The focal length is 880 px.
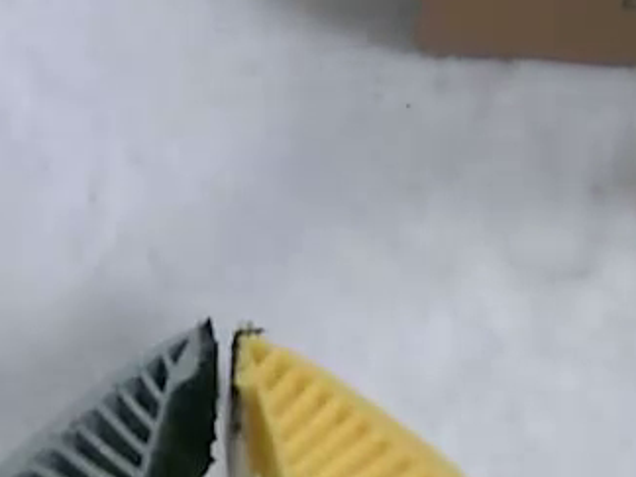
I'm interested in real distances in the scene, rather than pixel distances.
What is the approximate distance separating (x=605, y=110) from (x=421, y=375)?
6.0 cm

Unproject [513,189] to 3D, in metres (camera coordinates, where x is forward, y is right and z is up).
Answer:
(0.166, 0.036, 0.009)

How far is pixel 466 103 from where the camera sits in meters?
0.17

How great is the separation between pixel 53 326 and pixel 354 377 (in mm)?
60

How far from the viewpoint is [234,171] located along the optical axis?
0.17 m

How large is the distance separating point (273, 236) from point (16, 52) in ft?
0.24

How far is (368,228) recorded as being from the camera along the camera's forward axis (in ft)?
0.55

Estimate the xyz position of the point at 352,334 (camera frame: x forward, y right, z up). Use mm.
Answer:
(162, 6, -17)

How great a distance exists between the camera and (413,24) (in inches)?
7.04

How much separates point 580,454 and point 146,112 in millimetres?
105

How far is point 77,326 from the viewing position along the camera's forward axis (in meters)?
0.17

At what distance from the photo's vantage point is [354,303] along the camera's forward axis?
0.16m

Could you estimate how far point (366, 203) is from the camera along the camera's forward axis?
6.66 inches

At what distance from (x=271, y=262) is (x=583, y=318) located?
5.7 cm

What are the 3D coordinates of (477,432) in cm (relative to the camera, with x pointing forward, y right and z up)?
(15.4, 2.7, -3.3)

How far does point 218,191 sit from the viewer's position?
0.573 feet

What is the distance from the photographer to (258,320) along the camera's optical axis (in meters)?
0.17

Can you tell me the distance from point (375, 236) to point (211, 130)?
0.135ft
